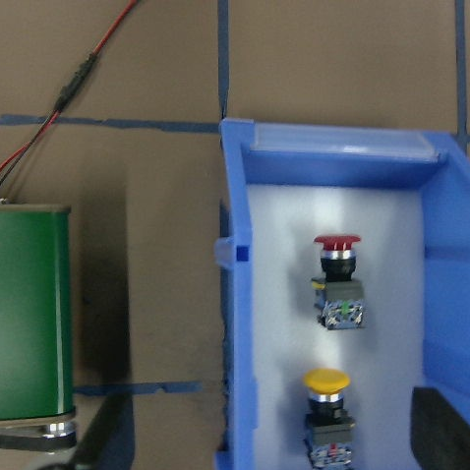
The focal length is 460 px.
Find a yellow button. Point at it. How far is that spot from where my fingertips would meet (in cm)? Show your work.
Where the fingertips would meet: pixel (269, 400), depth ≈ 16.0 cm
Yellow button: pixel (323, 381), depth ≈ 37.6 cm
Ahead = object depth − fingertip depth = 37.6 − 16.0 = 21.6 cm
Right of the fingertips ≈ 6.0 cm
Down from the fingertips ≈ 6.2 cm
Distance = √(ahead² + right² + down²) = √(21.6² + 6.0² + 6.2²) = 23.3 cm
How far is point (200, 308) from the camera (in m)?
0.416
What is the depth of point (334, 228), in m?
0.404
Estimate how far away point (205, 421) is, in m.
0.416
